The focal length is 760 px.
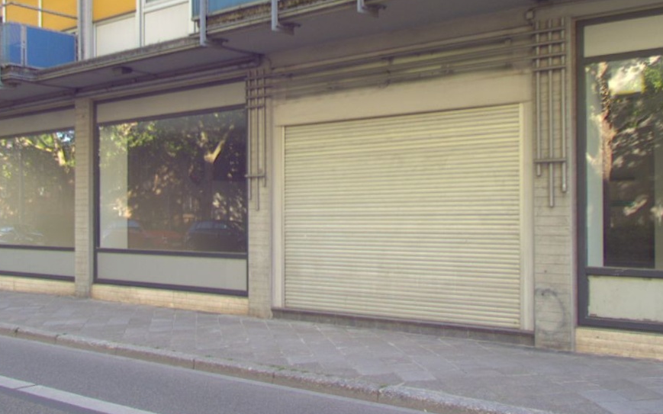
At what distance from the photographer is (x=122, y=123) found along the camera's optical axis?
40.5 ft

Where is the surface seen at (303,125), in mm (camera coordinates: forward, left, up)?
(10188, 387, 1055)

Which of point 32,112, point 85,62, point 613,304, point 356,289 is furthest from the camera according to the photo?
point 32,112

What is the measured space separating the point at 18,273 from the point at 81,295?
2125 millimetres

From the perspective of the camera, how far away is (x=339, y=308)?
992cm

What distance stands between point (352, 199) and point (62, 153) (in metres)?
9.52

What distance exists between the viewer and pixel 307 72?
1014cm

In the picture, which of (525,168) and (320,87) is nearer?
(525,168)

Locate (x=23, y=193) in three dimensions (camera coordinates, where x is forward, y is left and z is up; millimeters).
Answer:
(15951, 6738, 288)

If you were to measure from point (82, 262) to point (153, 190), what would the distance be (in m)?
6.56

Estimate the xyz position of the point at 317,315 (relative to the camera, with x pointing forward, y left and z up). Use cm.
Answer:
(1001, 20, -137)

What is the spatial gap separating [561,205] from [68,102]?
868 centimetres

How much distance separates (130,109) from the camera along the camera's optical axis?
12.2 metres

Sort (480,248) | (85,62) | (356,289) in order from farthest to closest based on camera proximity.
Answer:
(85,62) → (356,289) → (480,248)

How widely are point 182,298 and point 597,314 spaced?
5.91 metres

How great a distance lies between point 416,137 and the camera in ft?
30.4

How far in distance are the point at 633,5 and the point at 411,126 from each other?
2.64 metres

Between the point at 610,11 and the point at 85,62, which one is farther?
the point at 85,62

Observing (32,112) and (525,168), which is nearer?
(525,168)

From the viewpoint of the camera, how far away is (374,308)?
9577 mm

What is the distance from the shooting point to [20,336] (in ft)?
32.0

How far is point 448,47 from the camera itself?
8.97 meters

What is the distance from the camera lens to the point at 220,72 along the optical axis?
10816 millimetres
